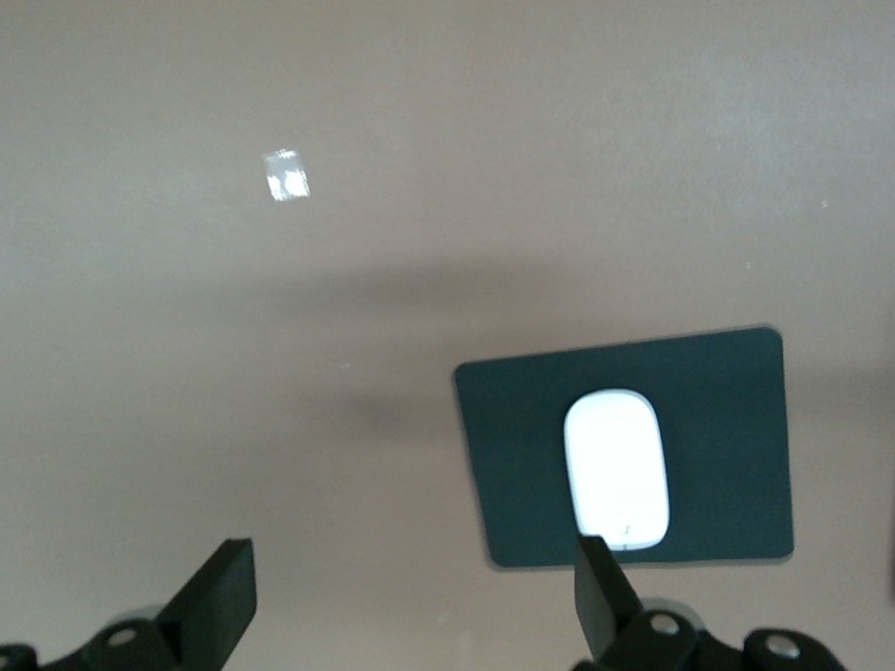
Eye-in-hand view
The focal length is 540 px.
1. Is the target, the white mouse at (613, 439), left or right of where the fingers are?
right
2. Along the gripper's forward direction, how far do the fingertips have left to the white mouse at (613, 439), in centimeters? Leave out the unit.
19.3
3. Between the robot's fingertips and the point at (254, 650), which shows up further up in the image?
the robot's fingertips
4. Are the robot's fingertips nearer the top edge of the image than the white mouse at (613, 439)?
no
